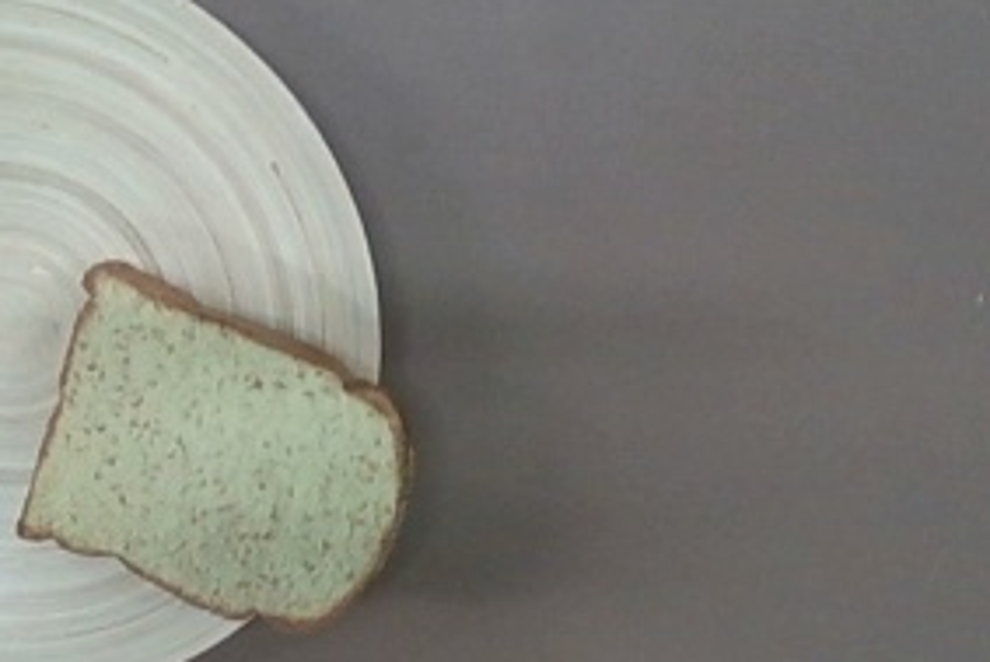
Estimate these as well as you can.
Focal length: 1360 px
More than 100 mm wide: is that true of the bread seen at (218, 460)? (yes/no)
Yes.
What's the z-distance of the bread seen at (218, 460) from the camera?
It's about 514 mm away.
